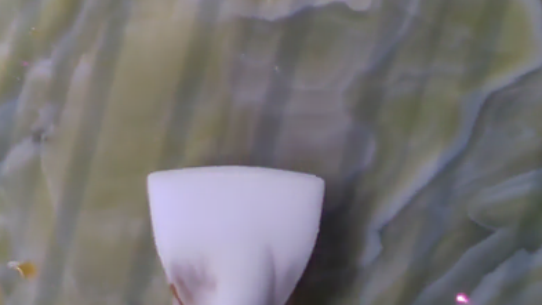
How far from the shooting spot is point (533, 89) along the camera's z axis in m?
0.273

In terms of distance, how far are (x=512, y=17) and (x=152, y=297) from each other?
20.0 centimetres

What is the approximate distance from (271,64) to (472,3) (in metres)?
0.090

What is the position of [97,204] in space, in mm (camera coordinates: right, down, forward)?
(-80, 24, 282)

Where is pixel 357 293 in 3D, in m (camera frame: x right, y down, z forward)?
(0.039, 0.063, 0.277)

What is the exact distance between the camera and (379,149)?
10.88 inches

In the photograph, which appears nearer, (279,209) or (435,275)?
(279,209)

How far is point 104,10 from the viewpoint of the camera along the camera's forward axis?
282mm

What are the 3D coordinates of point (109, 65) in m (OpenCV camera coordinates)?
(-0.073, -0.039, 0.282)

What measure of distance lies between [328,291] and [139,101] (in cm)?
12.1

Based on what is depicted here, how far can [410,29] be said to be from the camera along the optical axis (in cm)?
27.6

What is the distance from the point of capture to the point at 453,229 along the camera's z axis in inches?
10.82

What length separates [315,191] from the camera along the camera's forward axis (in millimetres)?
211

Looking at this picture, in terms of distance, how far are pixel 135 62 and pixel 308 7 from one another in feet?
0.266

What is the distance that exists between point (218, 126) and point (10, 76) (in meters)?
0.099

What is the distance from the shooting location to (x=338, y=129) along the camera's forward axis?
277 millimetres

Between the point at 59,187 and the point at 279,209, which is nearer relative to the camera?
the point at 279,209

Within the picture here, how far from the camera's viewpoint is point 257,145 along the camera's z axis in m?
0.279

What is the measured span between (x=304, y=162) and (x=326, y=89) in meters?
0.034

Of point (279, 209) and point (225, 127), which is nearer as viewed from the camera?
point (279, 209)

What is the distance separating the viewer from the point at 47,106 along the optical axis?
283 mm
